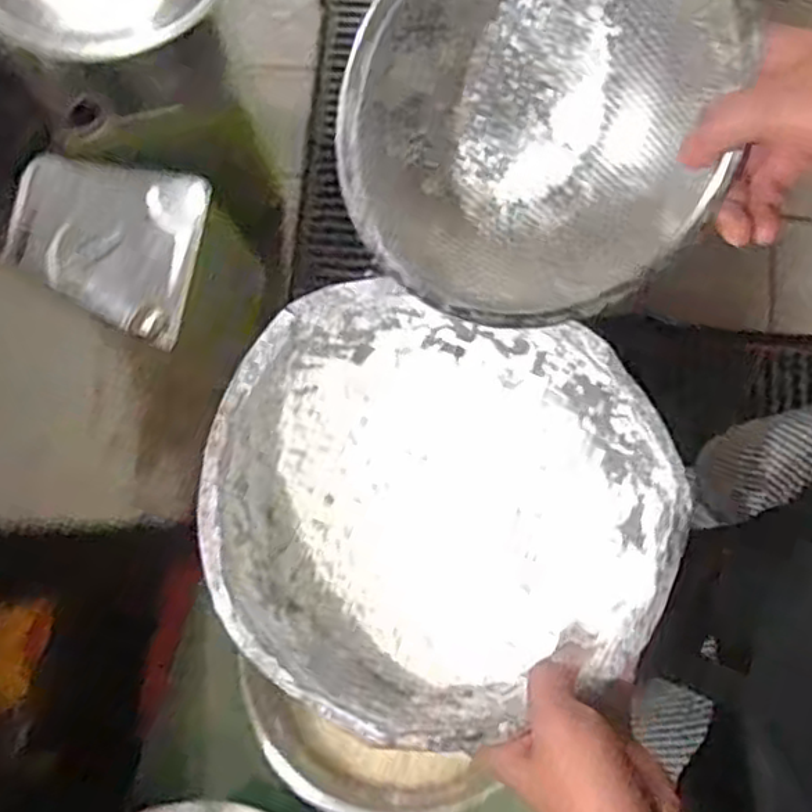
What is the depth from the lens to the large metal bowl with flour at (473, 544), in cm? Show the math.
Edge pixels: (196, 516), (690, 516)
Actual size across the line of sight ≈ 28.9 cm
Apparent size = 690 − 196 = 494 px
Focal length ≈ 880 px
Depth = focal length × actual size ÷ apparent size = 880 × 28.9 ÷ 494 = 51.5 cm
